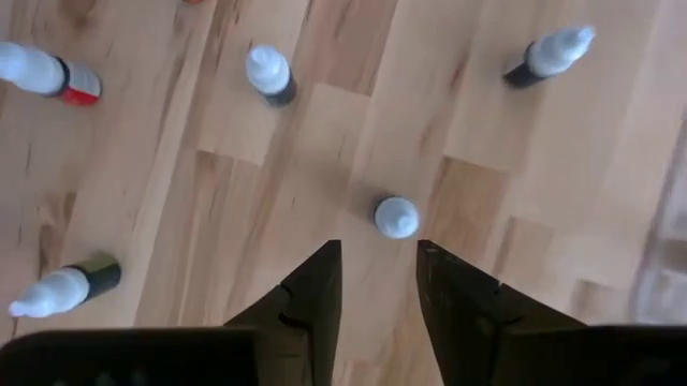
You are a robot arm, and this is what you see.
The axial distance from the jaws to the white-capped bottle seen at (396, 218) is 3.5 cm.
